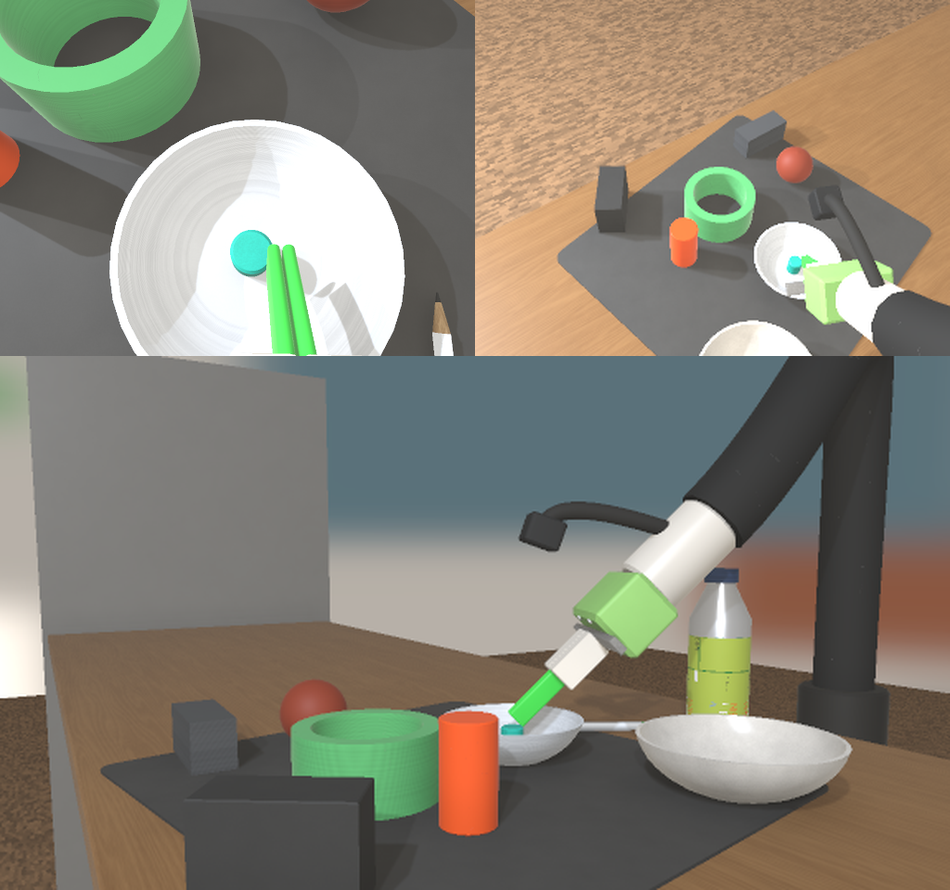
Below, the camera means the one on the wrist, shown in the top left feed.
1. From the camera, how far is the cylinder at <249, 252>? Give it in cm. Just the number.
13.9
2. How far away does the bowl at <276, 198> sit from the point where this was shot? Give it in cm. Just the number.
16.8
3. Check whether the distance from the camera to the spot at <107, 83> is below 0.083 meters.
No.
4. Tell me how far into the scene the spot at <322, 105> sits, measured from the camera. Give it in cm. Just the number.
19.0
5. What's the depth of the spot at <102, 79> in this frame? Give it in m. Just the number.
0.141
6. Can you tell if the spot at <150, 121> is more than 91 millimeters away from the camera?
Yes.
